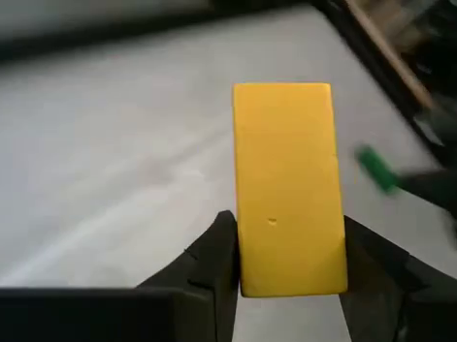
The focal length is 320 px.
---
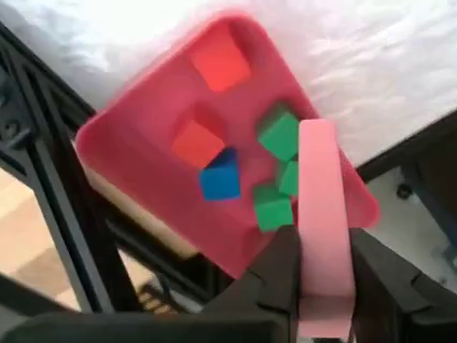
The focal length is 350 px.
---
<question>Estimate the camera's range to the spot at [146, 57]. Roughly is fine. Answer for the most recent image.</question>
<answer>approximately 26 cm</answer>
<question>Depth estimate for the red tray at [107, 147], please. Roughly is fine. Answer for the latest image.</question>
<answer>approximately 25 cm</answer>
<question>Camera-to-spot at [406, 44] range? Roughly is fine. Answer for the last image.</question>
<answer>approximately 26 cm</answer>
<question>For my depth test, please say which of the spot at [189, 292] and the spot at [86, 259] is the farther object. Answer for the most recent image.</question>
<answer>the spot at [189, 292]</answer>
